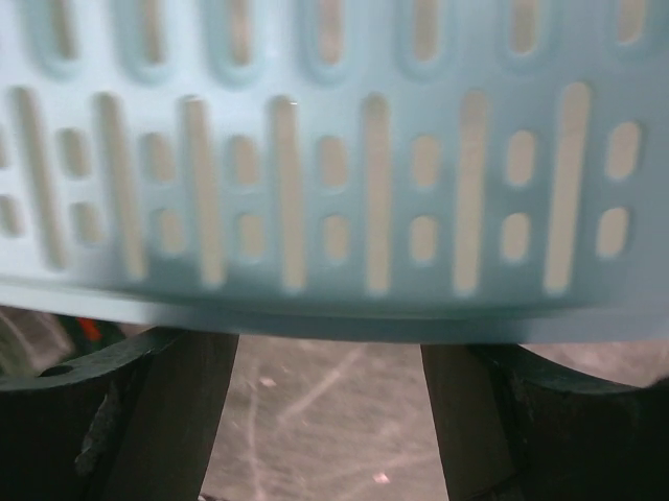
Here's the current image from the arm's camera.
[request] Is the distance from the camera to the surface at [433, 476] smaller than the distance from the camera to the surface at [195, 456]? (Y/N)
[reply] N.
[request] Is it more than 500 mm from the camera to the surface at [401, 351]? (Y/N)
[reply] N.
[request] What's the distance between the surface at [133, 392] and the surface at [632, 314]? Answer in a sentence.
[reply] That's roughly 97 mm.
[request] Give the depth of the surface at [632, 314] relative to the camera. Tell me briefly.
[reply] Depth: 80 mm.
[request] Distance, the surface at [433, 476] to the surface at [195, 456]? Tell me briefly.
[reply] 206 mm or so.
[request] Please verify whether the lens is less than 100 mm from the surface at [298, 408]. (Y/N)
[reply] N.
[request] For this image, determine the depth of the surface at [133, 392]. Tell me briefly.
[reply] 75 mm from the camera.
